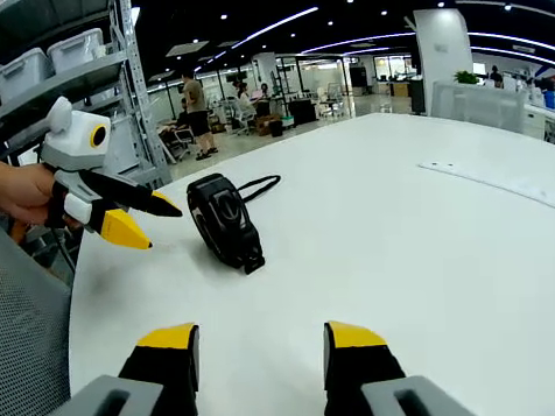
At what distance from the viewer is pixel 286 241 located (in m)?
0.27

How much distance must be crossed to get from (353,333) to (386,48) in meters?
6.75

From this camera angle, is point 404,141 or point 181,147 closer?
point 404,141

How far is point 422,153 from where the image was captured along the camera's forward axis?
0.46m

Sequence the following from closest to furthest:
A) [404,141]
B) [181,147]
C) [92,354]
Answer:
[92,354]
[404,141]
[181,147]

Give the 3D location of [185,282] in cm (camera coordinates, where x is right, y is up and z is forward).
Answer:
(-9.4, -7.8, 23.5)

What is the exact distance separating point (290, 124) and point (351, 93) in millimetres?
2068

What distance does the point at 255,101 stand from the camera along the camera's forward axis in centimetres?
496.8

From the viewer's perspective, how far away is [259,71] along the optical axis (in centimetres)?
521.6

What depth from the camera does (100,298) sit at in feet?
0.72

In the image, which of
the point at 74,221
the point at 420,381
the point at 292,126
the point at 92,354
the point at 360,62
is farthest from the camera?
the point at 360,62

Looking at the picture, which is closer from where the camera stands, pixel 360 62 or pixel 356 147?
pixel 356 147

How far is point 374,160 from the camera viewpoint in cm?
45.5

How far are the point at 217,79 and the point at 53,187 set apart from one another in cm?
600.5

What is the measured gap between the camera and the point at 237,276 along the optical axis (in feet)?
0.76

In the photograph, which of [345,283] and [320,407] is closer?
[320,407]

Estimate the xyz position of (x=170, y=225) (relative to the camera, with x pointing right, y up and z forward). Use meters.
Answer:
(-0.166, -0.027, 0.360)

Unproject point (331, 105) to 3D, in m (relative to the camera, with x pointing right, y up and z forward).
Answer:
(1.217, 2.256, 5.035)

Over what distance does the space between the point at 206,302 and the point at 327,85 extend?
19.869 feet

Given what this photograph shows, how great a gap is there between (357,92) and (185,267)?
6.16 metres

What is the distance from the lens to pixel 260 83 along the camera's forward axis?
17.298ft

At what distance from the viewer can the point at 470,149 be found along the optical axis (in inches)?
17.18

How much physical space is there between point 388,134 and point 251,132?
4556 mm
